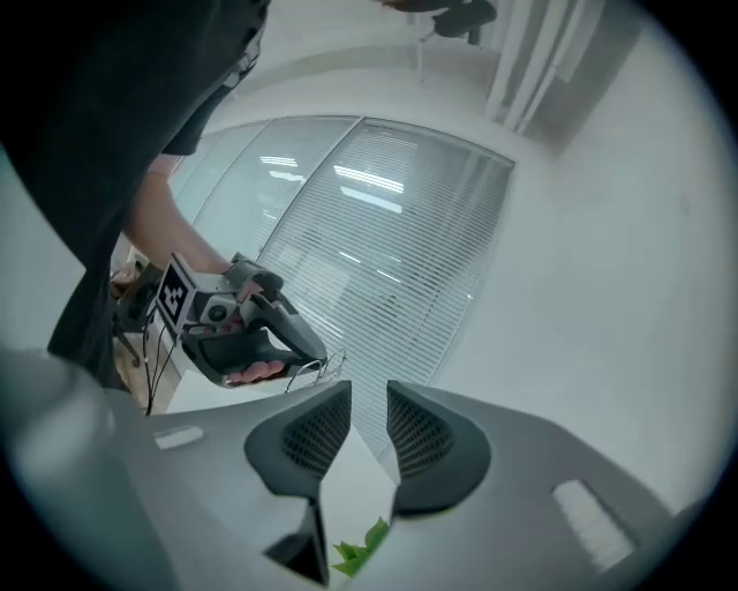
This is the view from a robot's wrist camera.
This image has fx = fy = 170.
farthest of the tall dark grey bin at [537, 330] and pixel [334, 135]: can't see any tall dark grey bin
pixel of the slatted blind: [369, 254]
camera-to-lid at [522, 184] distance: lid not found
